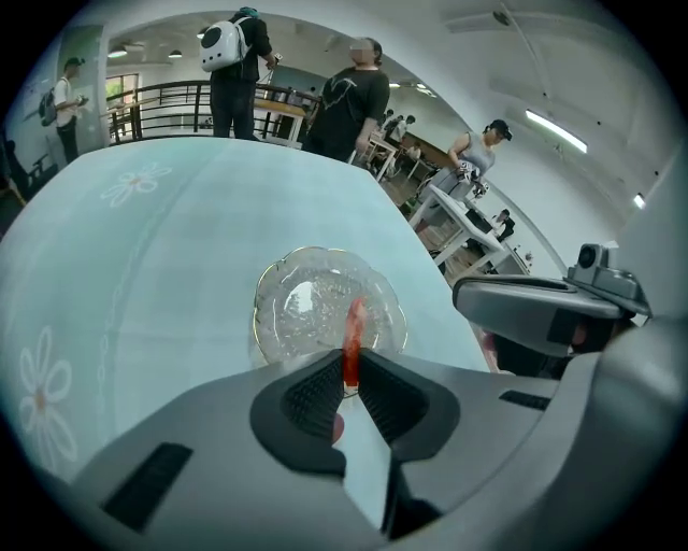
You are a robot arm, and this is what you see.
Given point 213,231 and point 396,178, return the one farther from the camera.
Of the two, point 213,231 and point 396,178, the farther is point 396,178.
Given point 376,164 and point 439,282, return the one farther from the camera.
Of the two, point 376,164 and point 439,282, the farther is point 376,164.
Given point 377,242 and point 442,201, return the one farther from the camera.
Of the two, point 377,242 and point 442,201, the farther is point 442,201.
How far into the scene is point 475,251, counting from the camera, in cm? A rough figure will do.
Point 475,251 sits 311 centimetres from the camera.
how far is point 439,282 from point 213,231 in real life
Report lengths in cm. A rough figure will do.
Point 213,231 and point 439,282 are 40 centimetres apart.
